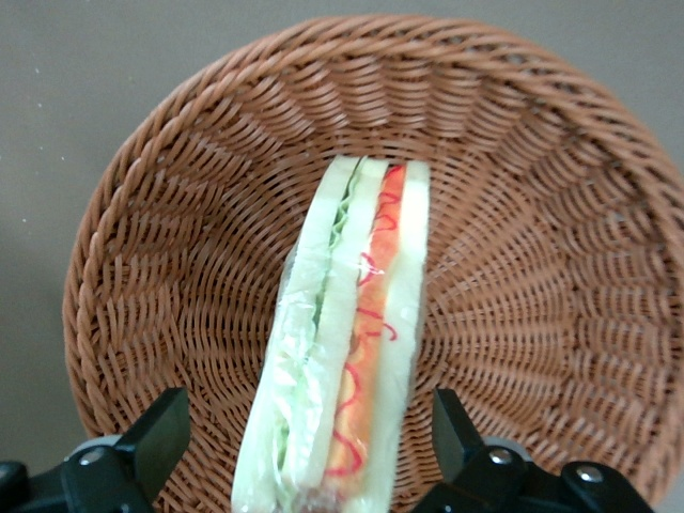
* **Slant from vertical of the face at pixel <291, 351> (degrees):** 42
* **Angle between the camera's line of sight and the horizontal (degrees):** 80
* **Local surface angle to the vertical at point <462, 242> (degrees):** 87
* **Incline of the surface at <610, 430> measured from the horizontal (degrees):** 63
